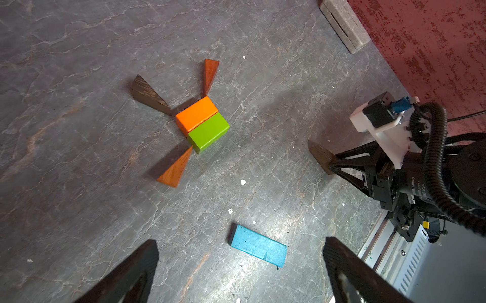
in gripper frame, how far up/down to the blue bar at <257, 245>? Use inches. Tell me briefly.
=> It's 5.8 in down in the gripper's frame.
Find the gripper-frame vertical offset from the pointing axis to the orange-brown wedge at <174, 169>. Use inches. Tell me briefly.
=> Go 1.5 in down.
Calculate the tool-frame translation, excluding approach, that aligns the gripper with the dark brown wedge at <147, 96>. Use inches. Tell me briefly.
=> Shift 5.3 in to the left and 1.7 in up.
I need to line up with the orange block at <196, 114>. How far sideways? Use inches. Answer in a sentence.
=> Seen from the wrist camera, the orange block at <196, 114> is offset from the fingertips by 2.7 in to the left.
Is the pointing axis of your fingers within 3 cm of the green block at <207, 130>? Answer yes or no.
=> No.
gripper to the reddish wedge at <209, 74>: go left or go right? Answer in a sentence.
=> Measured against the claw, the reddish wedge at <209, 74> lies left.
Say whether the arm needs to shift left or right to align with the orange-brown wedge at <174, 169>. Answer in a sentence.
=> Aligning the TCP with the orange-brown wedge at <174, 169> requires a shift to the left.
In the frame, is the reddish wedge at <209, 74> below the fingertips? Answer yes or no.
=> No.
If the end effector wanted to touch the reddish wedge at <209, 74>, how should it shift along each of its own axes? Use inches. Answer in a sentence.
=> Shift 2.0 in to the left, 2.6 in up and 9.7 in forward.
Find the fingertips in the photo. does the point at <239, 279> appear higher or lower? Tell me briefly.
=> The point at <239, 279> is lower in the photo.
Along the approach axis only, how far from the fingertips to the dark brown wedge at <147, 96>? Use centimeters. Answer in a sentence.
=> The dark brown wedge at <147, 96> lies ahead of the gripper tips, along the gripper axis, by 18.8 cm.
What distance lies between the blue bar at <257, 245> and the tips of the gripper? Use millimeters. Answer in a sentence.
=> The straight-line distance between the gripper tips and the blue bar at <257, 245> is 183 mm.
